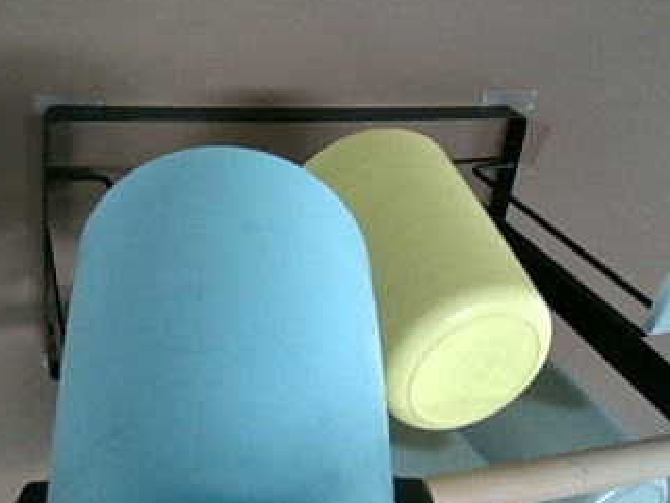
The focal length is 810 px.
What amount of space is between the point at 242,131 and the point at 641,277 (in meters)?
0.291

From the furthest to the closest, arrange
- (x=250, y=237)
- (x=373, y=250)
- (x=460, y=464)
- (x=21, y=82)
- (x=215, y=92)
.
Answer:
1. (x=215, y=92)
2. (x=21, y=82)
3. (x=460, y=464)
4. (x=373, y=250)
5. (x=250, y=237)

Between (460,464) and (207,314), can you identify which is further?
(460,464)

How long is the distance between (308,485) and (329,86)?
0.269 m

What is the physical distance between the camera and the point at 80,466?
124 mm

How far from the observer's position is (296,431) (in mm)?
126

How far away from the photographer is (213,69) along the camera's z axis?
340 millimetres

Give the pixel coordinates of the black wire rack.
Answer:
(275, 113)

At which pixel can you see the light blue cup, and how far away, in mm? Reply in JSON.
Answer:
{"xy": [213, 433], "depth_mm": 121}

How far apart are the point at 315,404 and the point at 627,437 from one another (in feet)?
0.738

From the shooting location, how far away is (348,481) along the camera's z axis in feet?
0.413

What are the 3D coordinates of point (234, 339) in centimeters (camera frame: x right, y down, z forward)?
(-1.7, 1.5, 13.5)

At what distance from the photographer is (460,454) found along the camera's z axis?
0.290 m

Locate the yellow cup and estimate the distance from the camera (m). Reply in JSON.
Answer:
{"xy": [440, 285], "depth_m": 0.227}

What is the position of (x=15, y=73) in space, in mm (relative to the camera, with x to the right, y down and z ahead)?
(-127, -71, 309)

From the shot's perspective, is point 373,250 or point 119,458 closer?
point 119,458

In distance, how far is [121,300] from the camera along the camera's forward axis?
14.7cm

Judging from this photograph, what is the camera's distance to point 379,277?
0.779 feet

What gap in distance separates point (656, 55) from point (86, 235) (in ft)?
1.167

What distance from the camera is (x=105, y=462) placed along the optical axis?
121 mm
